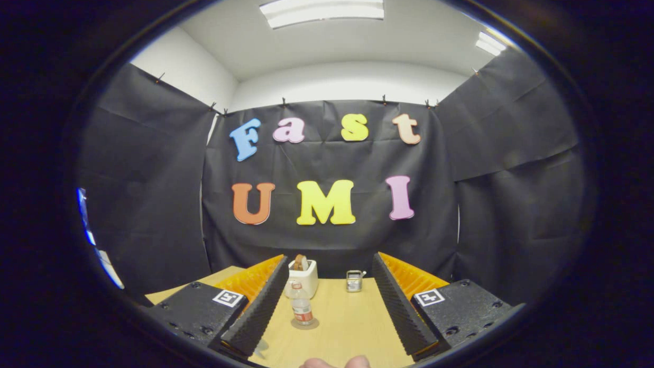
Taking depth into account, what's the distance between the white cup @ x=303, y=277 and the small metallic ribbed container @ x=353, y=281 in m? Number only. Answer: 0.245
The white cup @ x=303, y=277 is how far from the camera in m? Number only. Answer: 0.567
Point x=333, y=168 is how far from point x=318, y=306 in m? Number only. Answer: 0.869
Can you estimate how far point x=218, y=203 is from point x=346, y=169 in m? Number only. Answer: 0.954
Using depth, how far is point x=311, y=223 from point x=397, y=163 in m? Number only. Answer: 0.692
